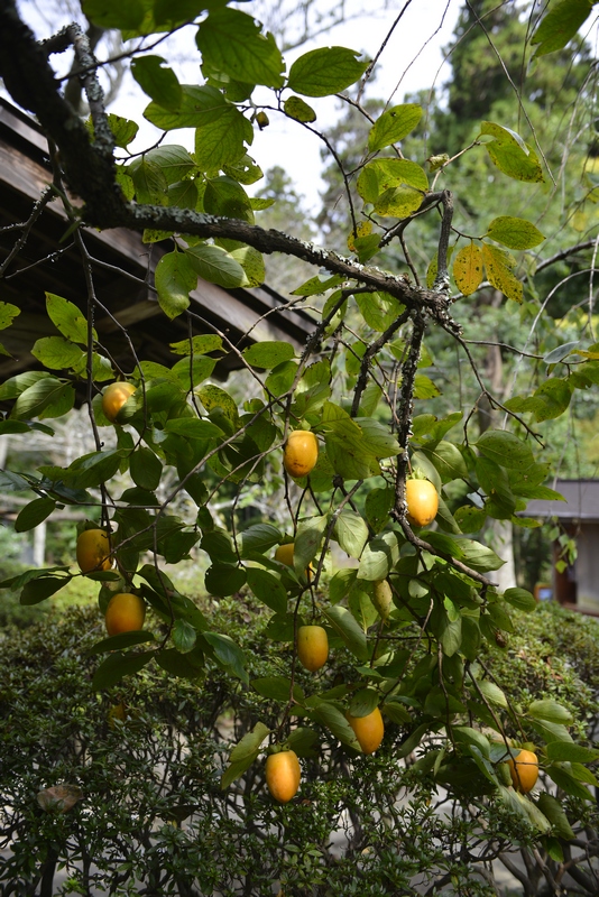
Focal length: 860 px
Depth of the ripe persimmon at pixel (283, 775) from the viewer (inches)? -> 41.8
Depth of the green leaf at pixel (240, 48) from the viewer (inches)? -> 31.1
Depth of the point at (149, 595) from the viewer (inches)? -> 43.3
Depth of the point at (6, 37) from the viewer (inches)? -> 30.6
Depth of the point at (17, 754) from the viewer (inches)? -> 56.7
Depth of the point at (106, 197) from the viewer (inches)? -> 34.1
